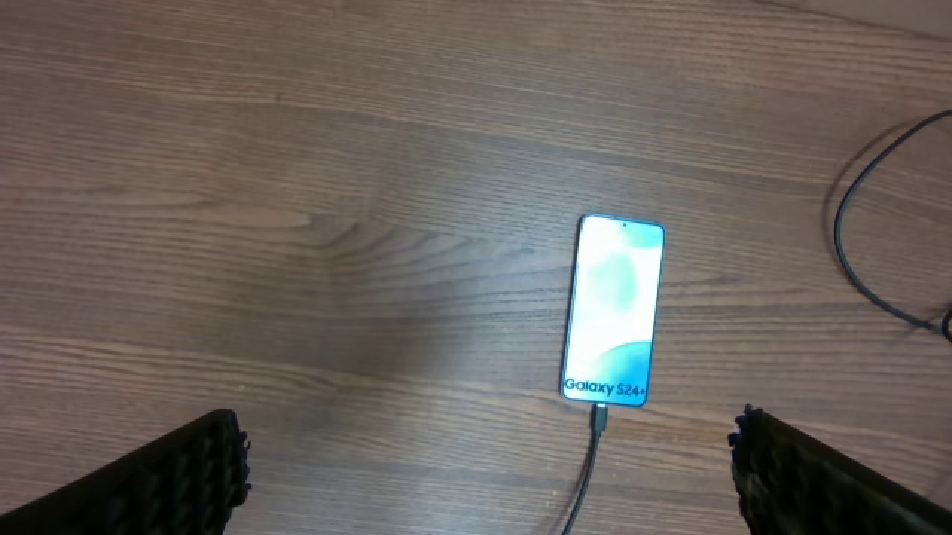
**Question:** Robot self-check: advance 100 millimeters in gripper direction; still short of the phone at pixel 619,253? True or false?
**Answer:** true

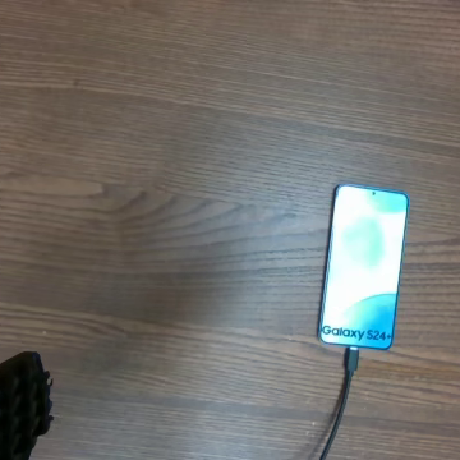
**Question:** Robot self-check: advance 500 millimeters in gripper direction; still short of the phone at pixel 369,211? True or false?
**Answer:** false

